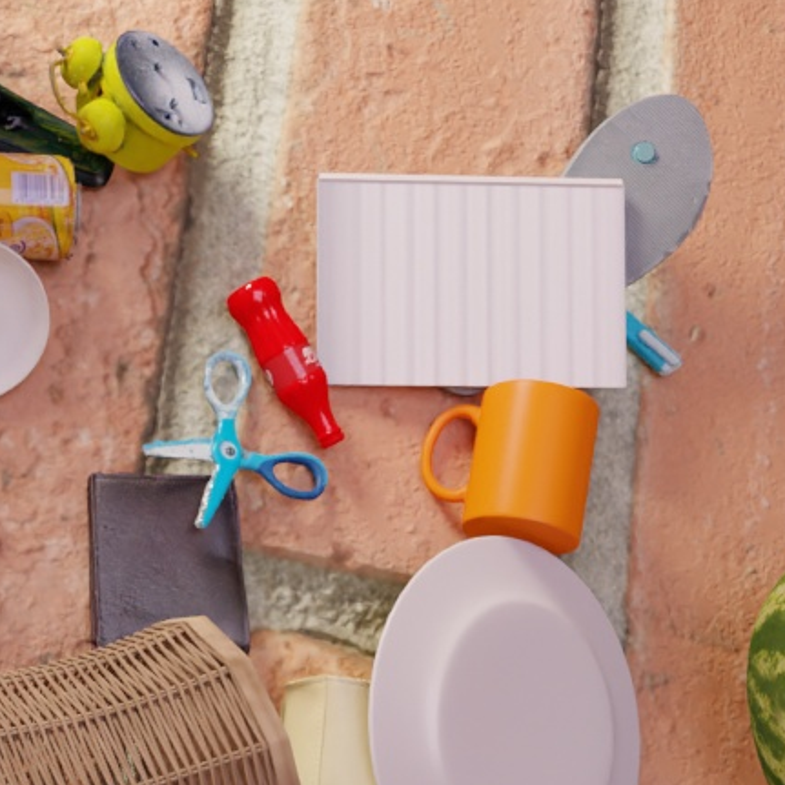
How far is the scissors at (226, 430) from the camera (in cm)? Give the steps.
Edges: (211, 355), (316, 498)
Actual size across the line of sight ~ 11.4 cm
Size in pixels = sqrt((316 - 211)**2 + (498 - 355)**2) = 177 px
Focal length ~ 1670 px
Distance from the camera = focal length * actual size / size in pixels = 1670 * 11.4 / 177 = 107.6 cm
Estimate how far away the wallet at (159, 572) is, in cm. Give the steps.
Edges: (106, 473), (106, 645)
Actual size across the line of sight ~ 10.7 cm
Size in pixels = 645 - 473 = 172 px
Distance from the camera = focal length * actual size / size in pixels = 1670 * 10.7 / 172 = 103.9 cm
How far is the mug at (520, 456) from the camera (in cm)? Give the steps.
Edges: (419, 464), (592, 464)
Actual size across the line of sight ~ 11.5 cm
Size in pixels = 592 - 419 = 173 px
Distance from the camera = focal length * actual size / size in pixels = 1670 * 11.5 / 173 = 111.0 cm
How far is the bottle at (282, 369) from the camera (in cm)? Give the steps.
Edges: (244, 283), (335, 444)
Actual size across the line of sight ~ 12.2 cm
Size in pixels = sqrt((335 - 244)**2 + (444 - 283)**2) = 185 px
Distance from the camera = focal length * actual size / size in pixels = 1670 * 12.2 / 185 = 110.1 cm
